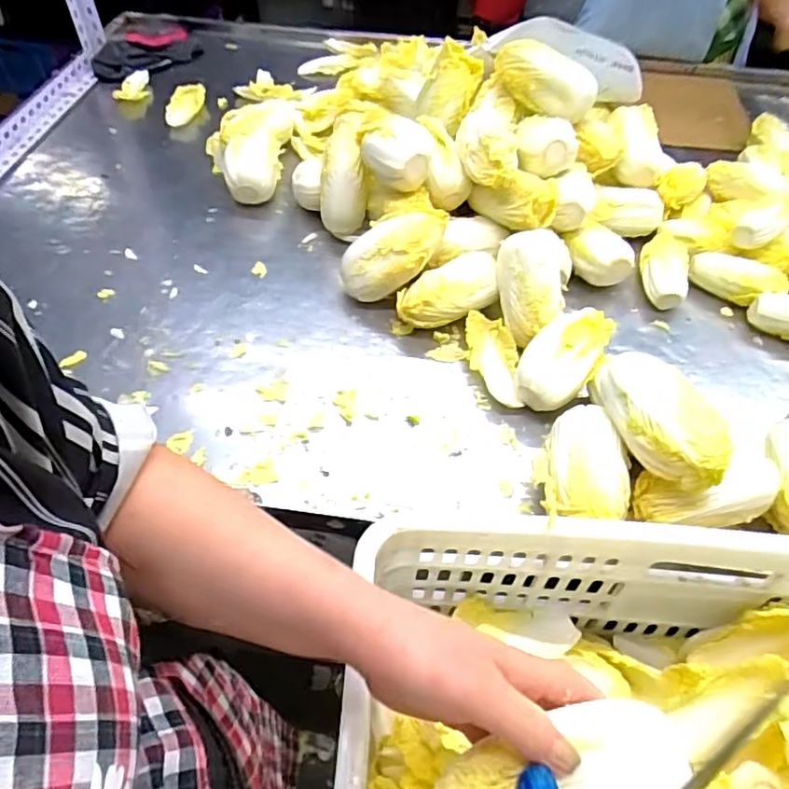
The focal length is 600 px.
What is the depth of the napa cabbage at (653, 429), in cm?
56.0
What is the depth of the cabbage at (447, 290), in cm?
73.2
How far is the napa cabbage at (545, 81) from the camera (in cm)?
79.1
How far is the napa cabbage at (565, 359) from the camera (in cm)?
66.4
